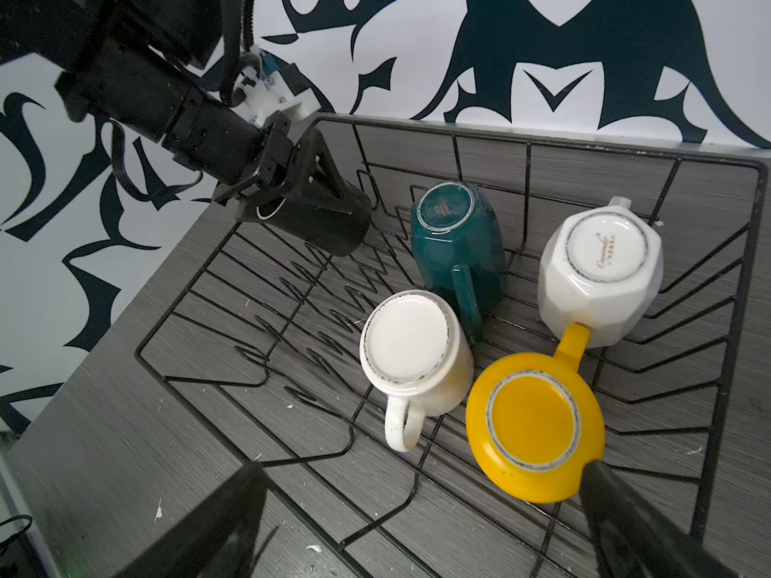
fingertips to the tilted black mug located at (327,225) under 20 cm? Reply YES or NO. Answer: NO
